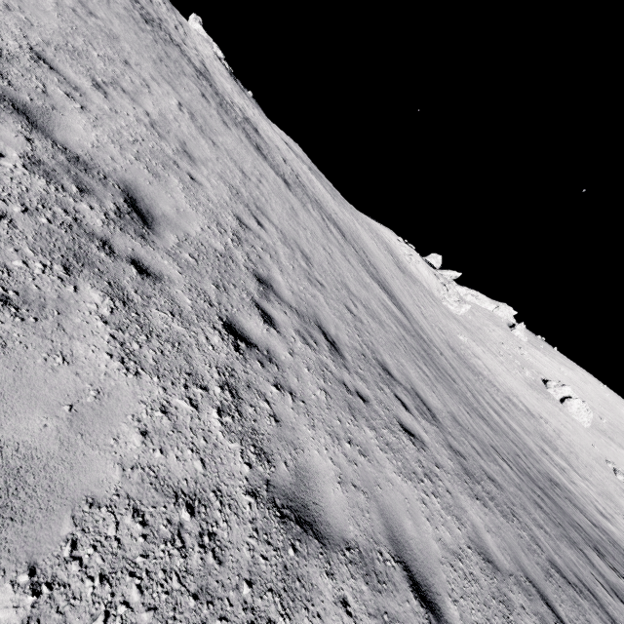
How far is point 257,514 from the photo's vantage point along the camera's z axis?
99.0 inches

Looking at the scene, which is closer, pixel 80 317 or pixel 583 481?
pixel 80 317

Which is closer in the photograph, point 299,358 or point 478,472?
point 299,358

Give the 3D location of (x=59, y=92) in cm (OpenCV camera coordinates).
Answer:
(-402, -350, 497)

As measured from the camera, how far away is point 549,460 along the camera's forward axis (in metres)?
25.9

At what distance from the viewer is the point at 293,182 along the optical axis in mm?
17938

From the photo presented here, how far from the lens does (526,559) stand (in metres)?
6.07

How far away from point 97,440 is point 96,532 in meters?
0.54

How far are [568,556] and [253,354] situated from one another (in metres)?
11.0

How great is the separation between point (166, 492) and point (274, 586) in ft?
3.36

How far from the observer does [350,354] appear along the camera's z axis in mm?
6957

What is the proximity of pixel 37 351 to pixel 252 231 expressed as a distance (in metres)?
5.80

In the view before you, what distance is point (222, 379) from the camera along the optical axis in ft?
10.8

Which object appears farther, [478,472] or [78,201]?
[478,472]

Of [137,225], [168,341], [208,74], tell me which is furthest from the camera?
[208,74]

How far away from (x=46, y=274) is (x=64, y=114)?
3.65m

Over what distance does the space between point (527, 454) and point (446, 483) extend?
57.2ft

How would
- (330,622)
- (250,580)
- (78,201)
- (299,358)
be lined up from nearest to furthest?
(250,580) → (330,622) → (78,201) → (299,358)

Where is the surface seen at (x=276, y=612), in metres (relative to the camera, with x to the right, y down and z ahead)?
(-0.24, 2.03, 2.11)

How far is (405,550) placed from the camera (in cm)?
355

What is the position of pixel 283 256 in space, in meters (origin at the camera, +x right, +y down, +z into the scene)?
(-0.74, -1.41, 8.00)

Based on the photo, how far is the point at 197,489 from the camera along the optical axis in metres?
2.29

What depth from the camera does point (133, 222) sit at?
13.5 feet
